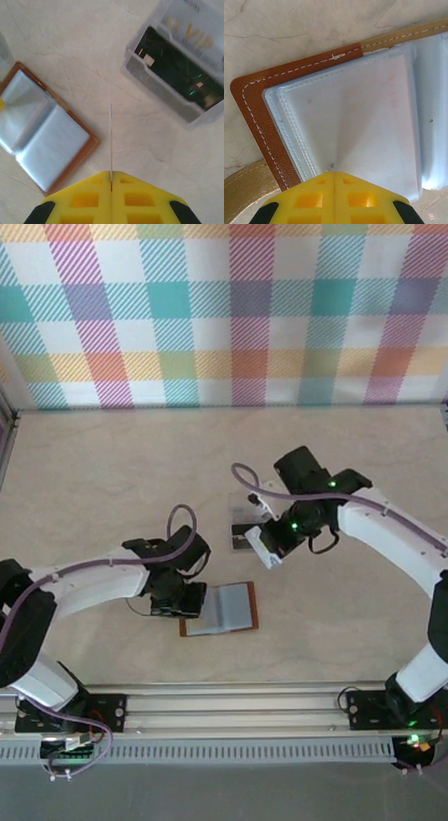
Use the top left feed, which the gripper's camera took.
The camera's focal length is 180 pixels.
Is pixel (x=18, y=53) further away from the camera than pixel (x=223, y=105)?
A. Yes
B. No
A
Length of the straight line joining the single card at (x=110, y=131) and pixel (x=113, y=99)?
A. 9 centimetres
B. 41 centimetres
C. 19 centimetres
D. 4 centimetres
D
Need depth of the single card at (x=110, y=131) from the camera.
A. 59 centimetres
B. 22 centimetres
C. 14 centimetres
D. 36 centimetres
B
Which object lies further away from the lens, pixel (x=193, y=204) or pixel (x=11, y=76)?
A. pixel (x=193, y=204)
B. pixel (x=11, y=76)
B
